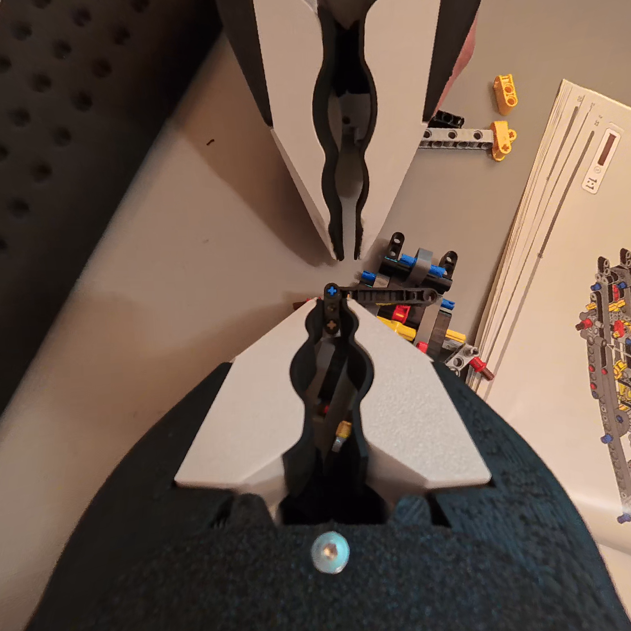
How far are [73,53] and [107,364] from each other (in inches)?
6.50

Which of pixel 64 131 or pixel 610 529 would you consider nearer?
pixel 610 529

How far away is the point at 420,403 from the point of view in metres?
0.08

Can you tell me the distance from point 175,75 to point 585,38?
268 mm

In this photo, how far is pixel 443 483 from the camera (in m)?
0.06

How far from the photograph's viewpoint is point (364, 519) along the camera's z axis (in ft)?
0.52

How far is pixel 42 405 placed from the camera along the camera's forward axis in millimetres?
178

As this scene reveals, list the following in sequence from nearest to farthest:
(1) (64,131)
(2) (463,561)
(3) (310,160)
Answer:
(2) (463,561) → (3) (310,160) → (1) (64,131)

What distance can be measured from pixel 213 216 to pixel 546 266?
204 millimetres

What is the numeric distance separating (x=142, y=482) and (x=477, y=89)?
271 millimetres

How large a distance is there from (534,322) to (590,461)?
8.1cm

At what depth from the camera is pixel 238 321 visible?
0.608 feet

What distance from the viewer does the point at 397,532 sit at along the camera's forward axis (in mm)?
49

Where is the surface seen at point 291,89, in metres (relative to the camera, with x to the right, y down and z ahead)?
(-0.009, -0.088, 0.131)

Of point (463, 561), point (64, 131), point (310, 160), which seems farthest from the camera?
point (64, 131)

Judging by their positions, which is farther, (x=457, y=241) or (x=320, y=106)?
(x=457, y=241)

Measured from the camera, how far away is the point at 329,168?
0.485 feet

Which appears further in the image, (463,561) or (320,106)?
(320,106)

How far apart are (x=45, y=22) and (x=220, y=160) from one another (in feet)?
0.35

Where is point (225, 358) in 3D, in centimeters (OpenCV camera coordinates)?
(-5.1, 2.6, 18.2)

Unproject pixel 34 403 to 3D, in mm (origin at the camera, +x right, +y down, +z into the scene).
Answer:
(-151, 49, 178)

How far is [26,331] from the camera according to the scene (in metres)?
0.17

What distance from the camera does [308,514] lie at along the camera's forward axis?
0.531ft
